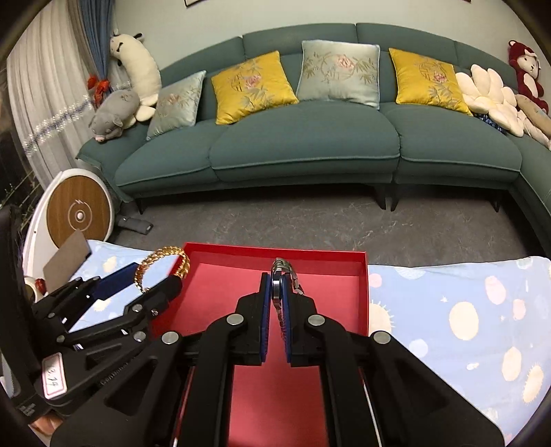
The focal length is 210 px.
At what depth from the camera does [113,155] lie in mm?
944

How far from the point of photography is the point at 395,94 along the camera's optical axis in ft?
2.62

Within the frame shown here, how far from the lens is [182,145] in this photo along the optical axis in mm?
859

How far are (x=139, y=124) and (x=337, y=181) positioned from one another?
4.247 ft

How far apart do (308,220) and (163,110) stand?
1082 mm

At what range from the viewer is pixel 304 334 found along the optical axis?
74 millimetres

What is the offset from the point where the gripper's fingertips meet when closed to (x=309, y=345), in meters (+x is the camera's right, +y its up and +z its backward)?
(0.012, -0.009, 0.060)

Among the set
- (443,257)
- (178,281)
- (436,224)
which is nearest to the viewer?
(178,281)

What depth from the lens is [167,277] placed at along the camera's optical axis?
13.9cm

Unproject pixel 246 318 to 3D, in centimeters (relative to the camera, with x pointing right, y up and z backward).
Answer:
(-1.2, -3.9, -7.9)

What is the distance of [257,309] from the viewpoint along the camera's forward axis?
0.289ft

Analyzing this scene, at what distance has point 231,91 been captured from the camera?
92.4 centimetres

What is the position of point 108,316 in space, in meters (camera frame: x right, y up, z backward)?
(-0.292, -0.164, -0.257)

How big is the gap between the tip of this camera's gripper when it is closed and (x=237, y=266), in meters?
0.17

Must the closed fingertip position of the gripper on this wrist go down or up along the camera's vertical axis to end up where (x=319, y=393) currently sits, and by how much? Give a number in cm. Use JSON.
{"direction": "down", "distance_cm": 13.4}

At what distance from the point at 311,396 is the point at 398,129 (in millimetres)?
791

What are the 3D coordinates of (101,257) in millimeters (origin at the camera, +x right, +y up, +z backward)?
(-422, -82, -378)

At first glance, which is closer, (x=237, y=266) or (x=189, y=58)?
(x=237, y=266)

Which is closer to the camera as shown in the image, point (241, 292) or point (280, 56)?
point (241, 292)

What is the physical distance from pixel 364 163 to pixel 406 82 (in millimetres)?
592

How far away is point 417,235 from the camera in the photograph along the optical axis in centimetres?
71.0

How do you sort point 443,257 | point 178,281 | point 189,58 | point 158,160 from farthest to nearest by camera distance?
point 189,58, point 158,160, point 443,257, point 178,281

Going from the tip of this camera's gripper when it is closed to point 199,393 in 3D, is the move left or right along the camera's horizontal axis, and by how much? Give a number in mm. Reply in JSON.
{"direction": "left", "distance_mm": 23}

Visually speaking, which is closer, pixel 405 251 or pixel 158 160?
pixel 405 251

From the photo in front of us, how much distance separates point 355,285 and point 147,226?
1.19 m

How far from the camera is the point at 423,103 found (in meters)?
0.69

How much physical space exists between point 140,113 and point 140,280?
143.2cm
